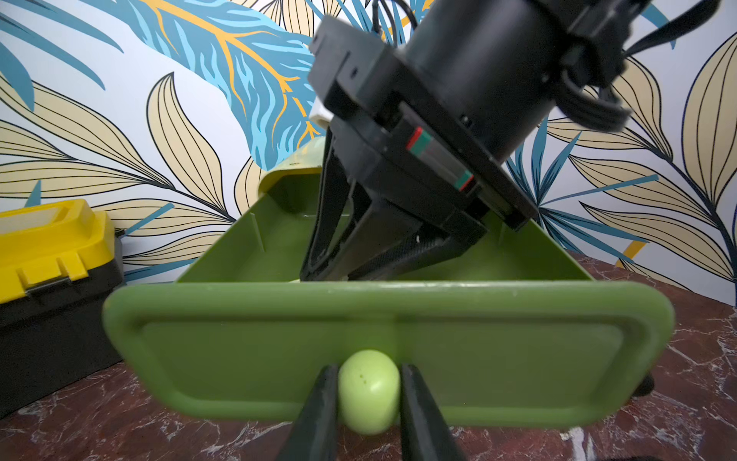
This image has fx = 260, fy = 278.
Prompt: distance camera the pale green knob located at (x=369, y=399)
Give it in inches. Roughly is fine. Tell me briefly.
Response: That's 3 inches.

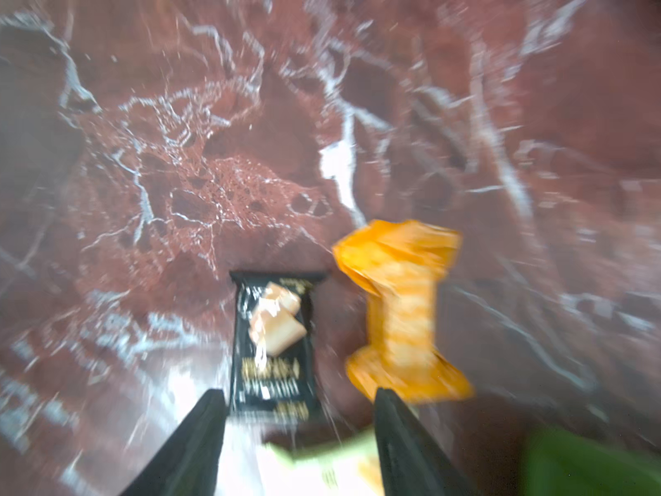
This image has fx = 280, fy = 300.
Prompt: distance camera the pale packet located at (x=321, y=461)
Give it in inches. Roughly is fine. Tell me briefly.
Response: That's 5 inches.

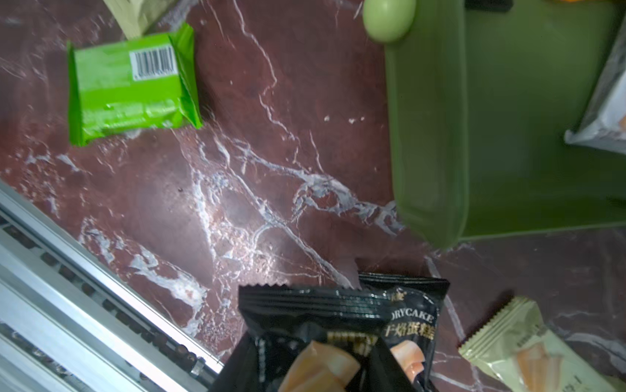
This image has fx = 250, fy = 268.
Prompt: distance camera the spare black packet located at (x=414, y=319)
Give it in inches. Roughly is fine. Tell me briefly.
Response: That's 6 inches.

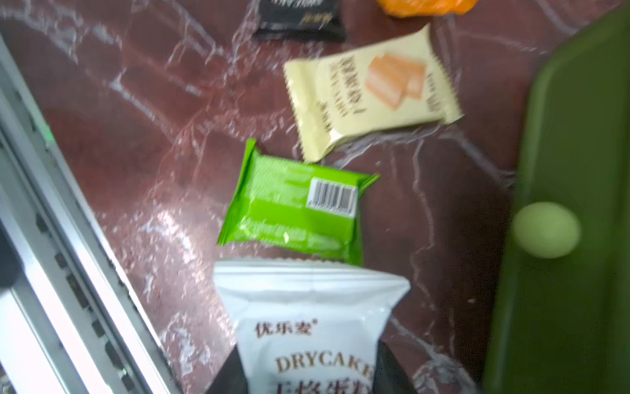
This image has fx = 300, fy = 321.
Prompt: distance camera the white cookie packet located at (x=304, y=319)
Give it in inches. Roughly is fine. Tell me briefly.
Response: That's 3 inches.

